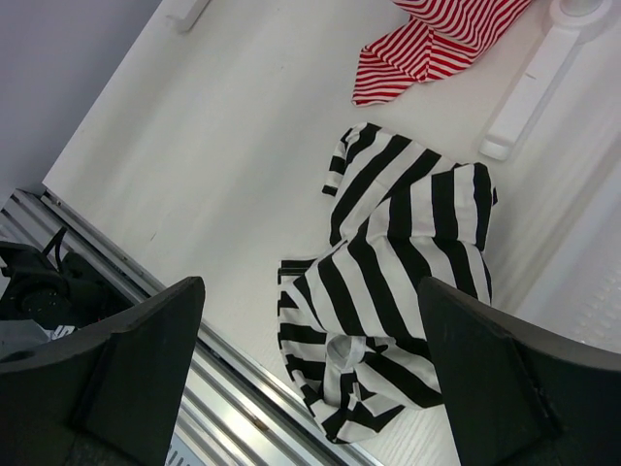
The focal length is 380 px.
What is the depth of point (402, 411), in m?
0.370
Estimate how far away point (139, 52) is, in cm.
65.1
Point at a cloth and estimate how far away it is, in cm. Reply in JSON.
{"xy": [412, 209], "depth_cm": 33.6}
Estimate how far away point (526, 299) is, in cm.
35.8
